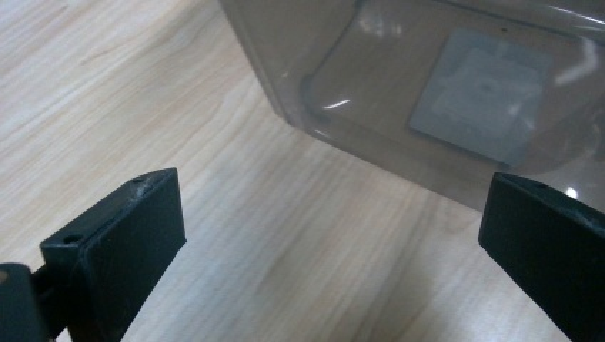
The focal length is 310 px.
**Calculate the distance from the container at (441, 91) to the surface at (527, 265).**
4.3 inches

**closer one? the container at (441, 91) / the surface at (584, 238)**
the surface at (584, 238)

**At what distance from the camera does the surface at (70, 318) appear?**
2.2 inches

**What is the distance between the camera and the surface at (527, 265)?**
2.9 inches

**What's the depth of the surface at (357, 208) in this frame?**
5.5 inches

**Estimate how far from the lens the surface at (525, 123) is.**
5.7 inches

